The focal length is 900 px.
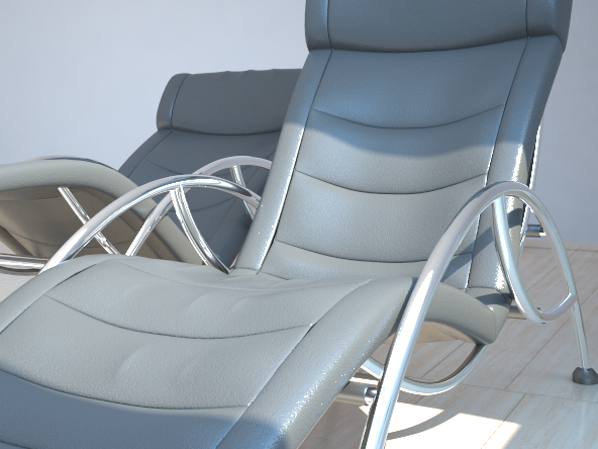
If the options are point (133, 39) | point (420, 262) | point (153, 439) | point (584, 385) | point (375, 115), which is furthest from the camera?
point (133, 39)

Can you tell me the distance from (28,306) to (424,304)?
2.24 feet

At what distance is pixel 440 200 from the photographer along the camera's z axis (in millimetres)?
2155

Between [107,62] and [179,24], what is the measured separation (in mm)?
642

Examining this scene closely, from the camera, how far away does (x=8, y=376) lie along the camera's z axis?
1.39 m

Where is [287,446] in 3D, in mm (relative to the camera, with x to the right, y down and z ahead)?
(-15, 277, 1131)

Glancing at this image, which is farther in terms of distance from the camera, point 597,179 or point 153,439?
point 597,179

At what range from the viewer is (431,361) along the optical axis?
2864 millimetres

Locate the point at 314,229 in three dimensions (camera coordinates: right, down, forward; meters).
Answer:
(0.04, 0.01, 2.26)

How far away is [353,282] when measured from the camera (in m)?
1.47

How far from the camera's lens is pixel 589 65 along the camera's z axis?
4548mm

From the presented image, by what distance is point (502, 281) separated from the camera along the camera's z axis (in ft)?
6.44

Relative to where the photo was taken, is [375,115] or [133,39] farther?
[133,39]

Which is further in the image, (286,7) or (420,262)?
(286,7)

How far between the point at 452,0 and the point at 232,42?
3.25 meters

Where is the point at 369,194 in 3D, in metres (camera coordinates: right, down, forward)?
(0.18, -0.08, 2.28)

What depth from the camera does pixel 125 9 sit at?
5.85 m

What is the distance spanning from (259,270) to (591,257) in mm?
2666

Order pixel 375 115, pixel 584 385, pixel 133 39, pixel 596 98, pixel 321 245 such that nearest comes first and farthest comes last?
pixel 321 245 → pixel 375 115 → pixel 584 385 → pixel 596 98 → pixel 133 39

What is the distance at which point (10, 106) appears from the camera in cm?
646

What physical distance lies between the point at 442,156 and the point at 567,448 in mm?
752

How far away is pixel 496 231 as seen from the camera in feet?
5.81

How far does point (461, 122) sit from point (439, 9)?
1.20 feet
